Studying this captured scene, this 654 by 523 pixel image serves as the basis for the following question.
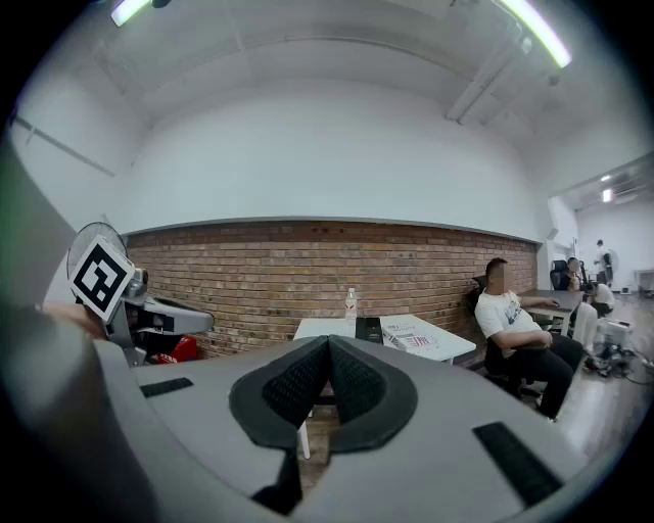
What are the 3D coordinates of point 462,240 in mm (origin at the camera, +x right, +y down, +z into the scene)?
(1232, -186, 1155)

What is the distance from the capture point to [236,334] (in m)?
1.022

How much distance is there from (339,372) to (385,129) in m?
1.634

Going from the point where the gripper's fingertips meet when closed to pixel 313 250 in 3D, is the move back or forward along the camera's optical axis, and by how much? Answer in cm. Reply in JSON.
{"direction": "forward", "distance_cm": 98.3}

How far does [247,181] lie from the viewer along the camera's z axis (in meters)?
0.962

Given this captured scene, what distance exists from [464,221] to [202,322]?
1.603 metres

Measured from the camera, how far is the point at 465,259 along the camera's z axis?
1.143 metres

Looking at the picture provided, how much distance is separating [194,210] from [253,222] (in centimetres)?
49.3

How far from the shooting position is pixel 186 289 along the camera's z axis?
1.035 meters

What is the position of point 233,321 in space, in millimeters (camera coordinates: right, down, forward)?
(-723, 462, 1029)

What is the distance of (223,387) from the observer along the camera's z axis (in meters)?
0.042

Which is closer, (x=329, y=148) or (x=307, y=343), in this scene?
(x=307, y=343)

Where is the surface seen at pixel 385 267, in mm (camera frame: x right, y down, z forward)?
(424, 47, 1101)

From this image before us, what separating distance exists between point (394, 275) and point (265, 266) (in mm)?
956

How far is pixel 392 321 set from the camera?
3.118 ft

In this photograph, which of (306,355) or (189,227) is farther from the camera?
(189,227)

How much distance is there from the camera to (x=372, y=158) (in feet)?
3.339

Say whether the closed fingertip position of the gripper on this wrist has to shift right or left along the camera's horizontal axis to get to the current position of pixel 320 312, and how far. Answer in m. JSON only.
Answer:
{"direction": "left", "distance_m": 0.049}

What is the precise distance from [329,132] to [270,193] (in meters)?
0.696

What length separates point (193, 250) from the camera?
1061mm

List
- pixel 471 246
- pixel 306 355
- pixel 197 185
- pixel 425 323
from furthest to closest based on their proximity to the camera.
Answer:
1. pixel 471 246
2. pixel 197 185
3. pixel 425 323
4. pixel 306 355

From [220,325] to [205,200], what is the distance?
0.970 meters

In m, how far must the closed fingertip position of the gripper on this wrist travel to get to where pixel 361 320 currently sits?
0.688

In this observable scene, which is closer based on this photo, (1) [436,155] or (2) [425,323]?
(2) [425,323]

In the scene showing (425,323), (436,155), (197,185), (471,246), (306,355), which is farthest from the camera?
(471,246)

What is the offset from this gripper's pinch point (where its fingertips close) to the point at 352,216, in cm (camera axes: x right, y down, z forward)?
(16.1, -34.4, 86.8)

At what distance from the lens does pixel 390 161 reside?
1025 mm
